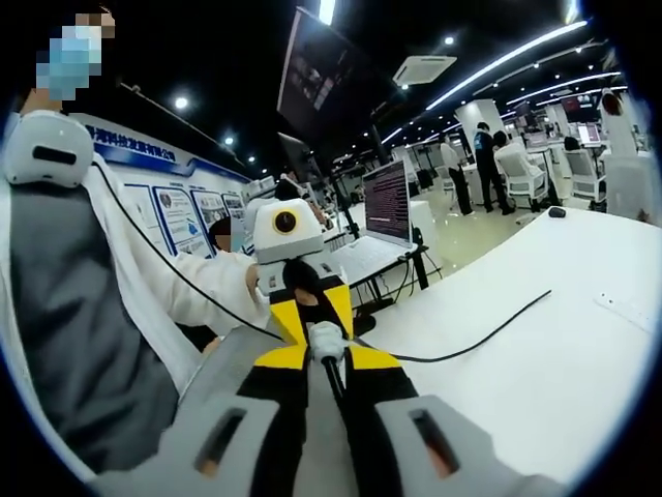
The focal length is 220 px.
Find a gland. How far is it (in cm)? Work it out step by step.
Pixel: (325, 341)
Edges: (310, 343), (348, 343)
Span in the image = 348 - 310 = 38 px
Actual span ≈ 2.2 cm
Depth = focal length × actual span / span in the image = 220 × 2.2 / 38 = 12.7 cm
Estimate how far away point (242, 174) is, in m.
4.253
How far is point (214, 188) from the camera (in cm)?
293.8
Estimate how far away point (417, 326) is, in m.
0.481
